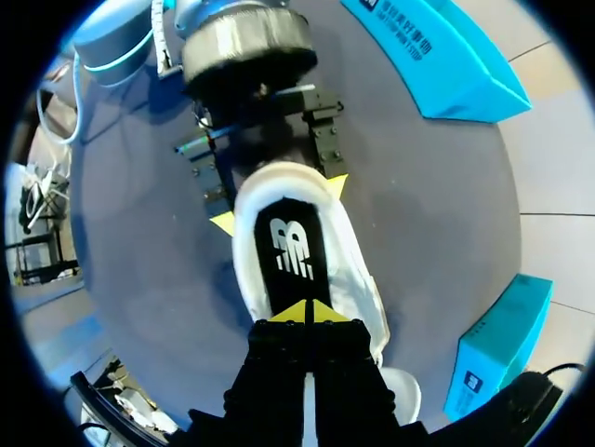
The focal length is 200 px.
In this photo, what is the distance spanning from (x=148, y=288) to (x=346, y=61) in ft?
1.369

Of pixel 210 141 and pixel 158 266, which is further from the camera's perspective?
pixel 158 266

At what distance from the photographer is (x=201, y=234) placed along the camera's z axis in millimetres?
191

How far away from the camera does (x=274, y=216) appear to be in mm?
160

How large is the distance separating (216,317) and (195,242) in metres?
0.090

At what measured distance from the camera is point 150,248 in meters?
0.180

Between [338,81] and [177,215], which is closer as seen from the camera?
[177,215]

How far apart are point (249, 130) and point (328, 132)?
0.104 meters

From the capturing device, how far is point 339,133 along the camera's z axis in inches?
8.27

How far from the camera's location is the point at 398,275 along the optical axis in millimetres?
227

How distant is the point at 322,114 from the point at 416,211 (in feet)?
0.578

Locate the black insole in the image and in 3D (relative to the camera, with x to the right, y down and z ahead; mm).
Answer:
(290,250), at (-17, 19, 165)

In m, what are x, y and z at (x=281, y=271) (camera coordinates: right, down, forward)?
(-0.026, 0.037, 0.166)

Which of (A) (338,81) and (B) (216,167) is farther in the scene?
(A) (338,81)

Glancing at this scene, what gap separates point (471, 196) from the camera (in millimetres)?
248

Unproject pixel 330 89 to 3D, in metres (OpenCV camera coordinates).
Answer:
(0.025, -0.179, 0.206)

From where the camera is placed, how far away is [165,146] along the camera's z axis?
0.583ft

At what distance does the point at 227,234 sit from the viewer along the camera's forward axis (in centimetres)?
19.6
